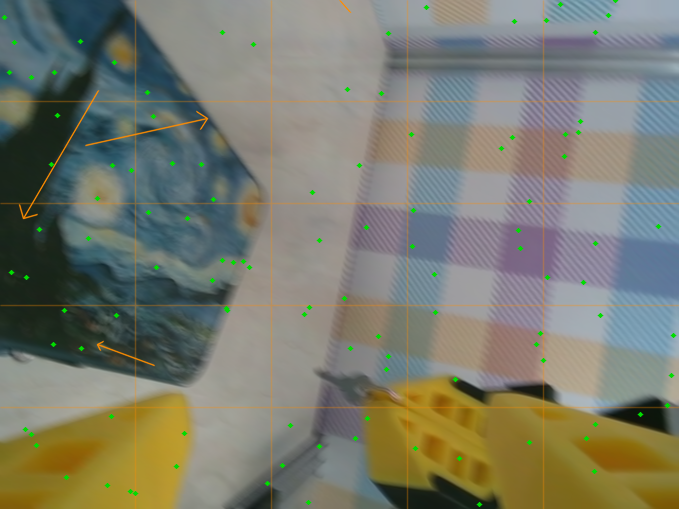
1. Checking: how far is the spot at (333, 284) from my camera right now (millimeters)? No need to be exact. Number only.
685
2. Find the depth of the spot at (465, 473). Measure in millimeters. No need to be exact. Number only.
172
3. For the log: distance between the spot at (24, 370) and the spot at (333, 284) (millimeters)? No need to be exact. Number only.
495
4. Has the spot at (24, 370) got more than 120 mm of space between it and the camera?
yep
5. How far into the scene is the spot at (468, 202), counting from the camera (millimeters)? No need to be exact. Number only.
760
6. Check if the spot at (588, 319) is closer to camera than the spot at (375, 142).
yep
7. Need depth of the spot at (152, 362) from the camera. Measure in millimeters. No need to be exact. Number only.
201
